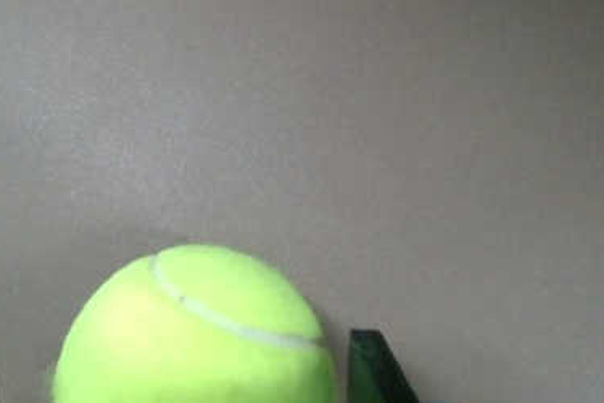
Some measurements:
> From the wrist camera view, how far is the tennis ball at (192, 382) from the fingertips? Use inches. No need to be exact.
1 inch
